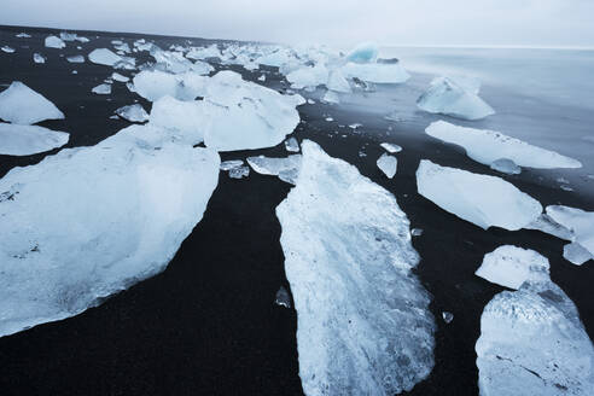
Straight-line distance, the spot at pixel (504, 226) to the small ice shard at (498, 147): 1.5m.
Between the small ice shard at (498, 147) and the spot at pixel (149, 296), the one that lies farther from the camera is the small ice shard at (498, 147).
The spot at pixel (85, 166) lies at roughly 2.2m from the camera.
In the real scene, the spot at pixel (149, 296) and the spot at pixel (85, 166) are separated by 1.0m, point to point.
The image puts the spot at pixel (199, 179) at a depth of 2.4m.
